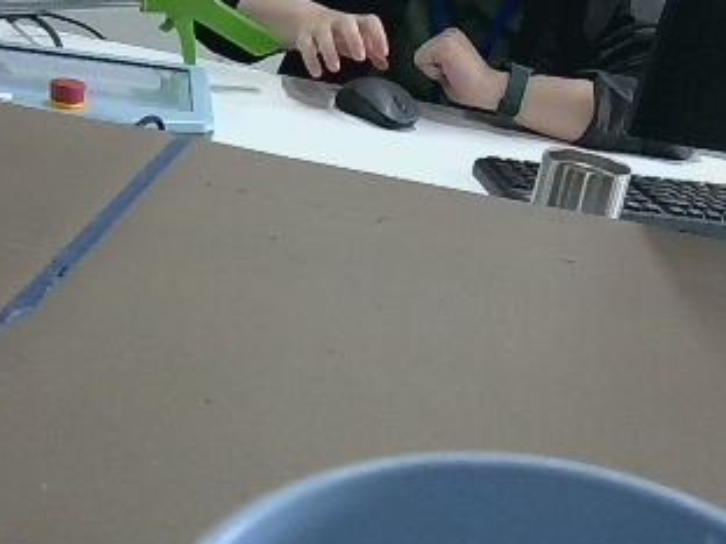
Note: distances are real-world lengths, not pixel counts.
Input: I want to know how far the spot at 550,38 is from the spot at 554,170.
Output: 60.6 cm
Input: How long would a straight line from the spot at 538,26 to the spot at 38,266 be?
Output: 91.2 cm
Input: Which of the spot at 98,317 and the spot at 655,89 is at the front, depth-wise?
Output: The spot at 98,317
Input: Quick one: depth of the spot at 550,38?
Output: 124.5 cm
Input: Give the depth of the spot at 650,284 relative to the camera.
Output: 55.3 cm
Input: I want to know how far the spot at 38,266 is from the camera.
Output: 44.2 cm
